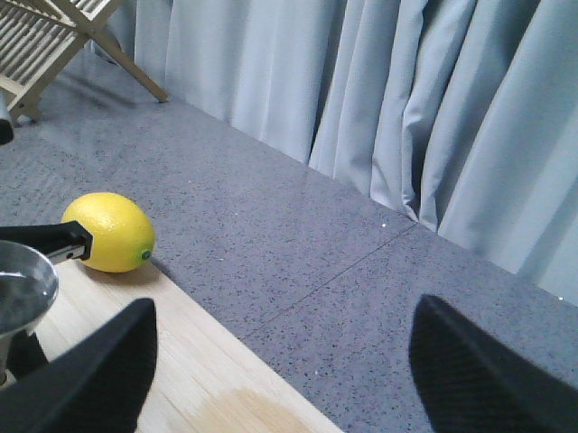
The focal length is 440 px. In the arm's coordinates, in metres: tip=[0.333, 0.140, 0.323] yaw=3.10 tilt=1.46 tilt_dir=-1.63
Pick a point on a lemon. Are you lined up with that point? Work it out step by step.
Lemon: pixel (121, 229)
Going straight down, the gripper lands: below the picture
Offset right in the picture ≈ -0.118 m
Offset up in the picture ≈ 0.223 m
Picture right, in the arm's axes = (cos(yaw), sin(yaw)) = (cos(3.10), sin(3.10)) = (-0.999, 0.042)
Picture up, in the arm's axes = (-sin(yaw), cos(yaw)) = (-0.042, -0.999)
Move = offset right × picture right + offset up × picture up = -0.118 × (-0.999, 0.042) + 0.223 × (-0.042, -0.999) = (0.109, -0.228) m
Goal = tip + move = (0.333, 0.140) + (0.109, -0.228) = (0.442, -0.088) m
Length of the move = √(0.109² + (-0.228)²) = 0.253 m
Lined up (within 0.02 m)? 0.253 ≥ 0.02, so no
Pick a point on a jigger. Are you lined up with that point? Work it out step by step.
Jigger: pixel (32, 252)
Going straight down, the gripper lands: below the picture
Offset right in the picture ≈ -0.102 m
Offset up in the picture ≈ 0.067 m
Picture right, in the arm's axes = (cos(yaw), sin(yaw)) = (cos(3.10), sin(3.10)) = (-0.999, 0.042)
Picture up, in the arm's axes = (-sin(yaw), cos(yaw)) = (-0.042, -0.999)
Move = offset right × picture right + offset up × picture up = -0.102 × (-0.999, 0.042) + 0.067 × (-0.042, -0.999) = (0.099, -0.071) m
Goal = tip + move = (0.333, 0.140) + (0.099, -0.071) = (0.432, 0.069) m
Length of the move = √(0.099² + (-0.071)²) = 0.122 m
Lined up (within 0.02 m)? 0.122 ≥ 0.02, so no
